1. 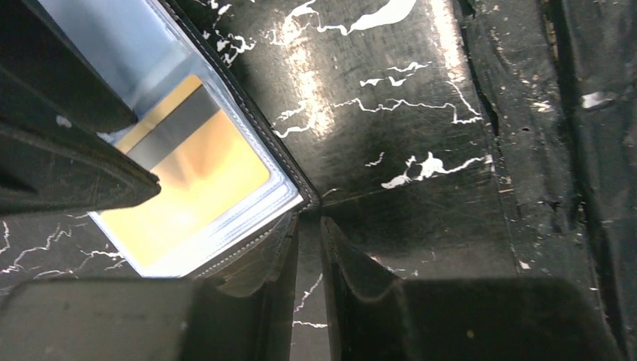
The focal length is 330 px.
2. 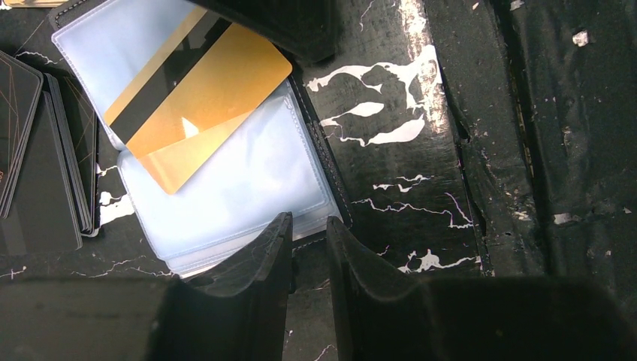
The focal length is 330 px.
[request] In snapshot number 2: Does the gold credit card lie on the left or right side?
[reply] Left.
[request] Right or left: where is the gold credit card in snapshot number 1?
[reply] Left.
